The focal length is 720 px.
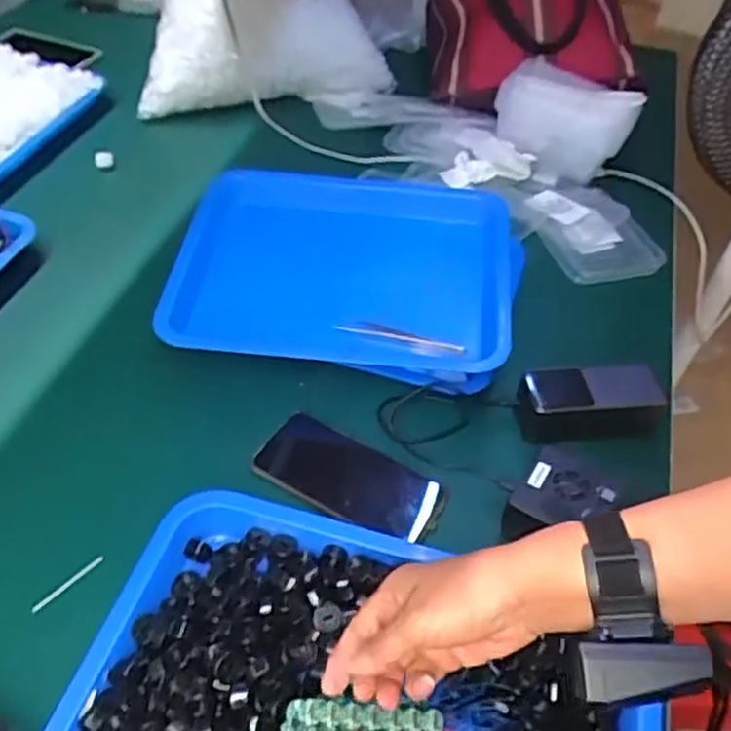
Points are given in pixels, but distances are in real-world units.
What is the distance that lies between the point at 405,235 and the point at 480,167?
0.18 m

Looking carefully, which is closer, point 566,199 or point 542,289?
point 542,289

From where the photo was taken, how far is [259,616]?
53.0cm

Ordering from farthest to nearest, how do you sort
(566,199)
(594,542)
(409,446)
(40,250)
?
(566,199) → (40,250) → (409,446) → (594,542)

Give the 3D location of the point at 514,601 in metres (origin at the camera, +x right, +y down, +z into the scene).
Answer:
(0.085, 0.135, 0.412)

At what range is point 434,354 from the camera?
684mm

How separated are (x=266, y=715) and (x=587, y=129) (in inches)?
28.88

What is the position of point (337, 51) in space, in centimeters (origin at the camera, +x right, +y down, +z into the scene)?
(-4.1, -46.5, 106.8)

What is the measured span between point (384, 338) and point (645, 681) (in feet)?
1.26

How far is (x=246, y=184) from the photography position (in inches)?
31.16

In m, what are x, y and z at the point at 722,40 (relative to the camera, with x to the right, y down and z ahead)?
(0.370, -0.336, 0.746)

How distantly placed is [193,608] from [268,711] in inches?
3.66

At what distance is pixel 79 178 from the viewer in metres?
0.87

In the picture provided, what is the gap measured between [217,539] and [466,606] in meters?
0.25

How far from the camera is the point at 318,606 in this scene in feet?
1.74

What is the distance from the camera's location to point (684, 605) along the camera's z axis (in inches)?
15.37

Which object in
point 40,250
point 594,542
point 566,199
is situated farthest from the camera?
point 566,199

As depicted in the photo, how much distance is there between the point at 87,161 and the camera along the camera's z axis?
2.885 feet

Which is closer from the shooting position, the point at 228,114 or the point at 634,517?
the point at 634,517

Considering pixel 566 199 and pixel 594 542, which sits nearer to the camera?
pixel 594 542

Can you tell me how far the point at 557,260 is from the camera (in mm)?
857

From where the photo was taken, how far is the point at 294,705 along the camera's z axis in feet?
1.55

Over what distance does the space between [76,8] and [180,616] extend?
3.365 ft
